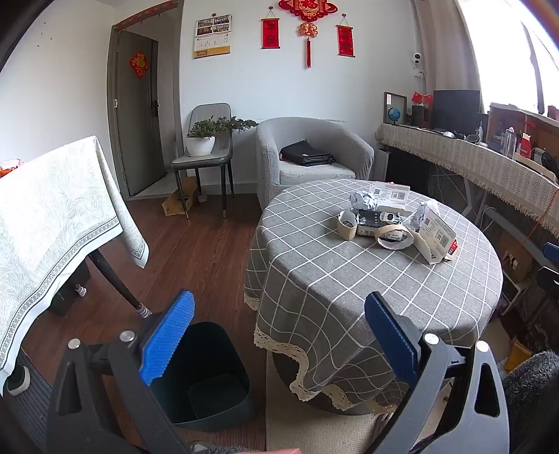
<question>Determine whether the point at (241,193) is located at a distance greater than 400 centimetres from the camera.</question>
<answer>no</answer>
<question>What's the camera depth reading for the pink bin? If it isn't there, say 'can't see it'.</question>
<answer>can't see it</answer>
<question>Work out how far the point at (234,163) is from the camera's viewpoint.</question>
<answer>174 centimetres</answer>
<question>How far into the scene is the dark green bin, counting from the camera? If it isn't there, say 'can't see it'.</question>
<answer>53 centimetres</answer>
